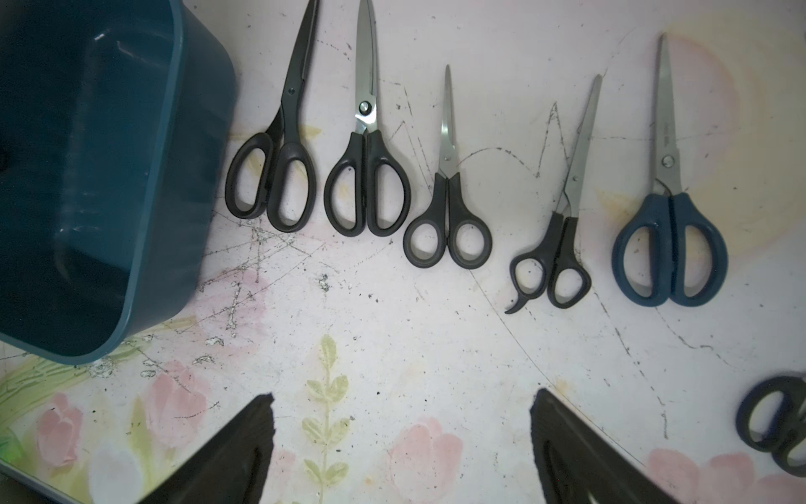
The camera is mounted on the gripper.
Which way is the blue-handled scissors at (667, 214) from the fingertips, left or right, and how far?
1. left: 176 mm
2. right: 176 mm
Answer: 2
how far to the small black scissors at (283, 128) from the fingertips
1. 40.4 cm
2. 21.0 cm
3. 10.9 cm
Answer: 2
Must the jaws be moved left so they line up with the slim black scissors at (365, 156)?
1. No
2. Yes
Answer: 2
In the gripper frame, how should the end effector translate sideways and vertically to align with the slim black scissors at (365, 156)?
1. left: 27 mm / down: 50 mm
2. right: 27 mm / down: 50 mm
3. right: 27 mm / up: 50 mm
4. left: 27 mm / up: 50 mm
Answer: 4
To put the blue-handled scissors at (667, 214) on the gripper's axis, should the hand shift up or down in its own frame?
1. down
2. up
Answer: 2
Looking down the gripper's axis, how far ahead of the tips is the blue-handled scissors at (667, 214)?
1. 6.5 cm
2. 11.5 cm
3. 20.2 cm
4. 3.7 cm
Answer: 2
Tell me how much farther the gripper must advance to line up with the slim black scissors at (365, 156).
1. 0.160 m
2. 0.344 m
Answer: 1
